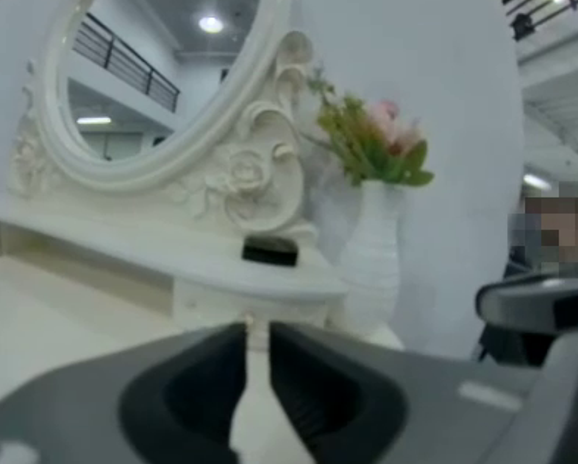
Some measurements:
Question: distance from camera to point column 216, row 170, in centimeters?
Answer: 30.4

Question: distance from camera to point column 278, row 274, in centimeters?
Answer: 23.0

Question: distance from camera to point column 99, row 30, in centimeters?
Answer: 210.7

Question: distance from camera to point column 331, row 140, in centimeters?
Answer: 27.9

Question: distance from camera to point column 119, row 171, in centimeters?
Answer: 28.5

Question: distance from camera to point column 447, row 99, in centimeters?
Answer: 36.7

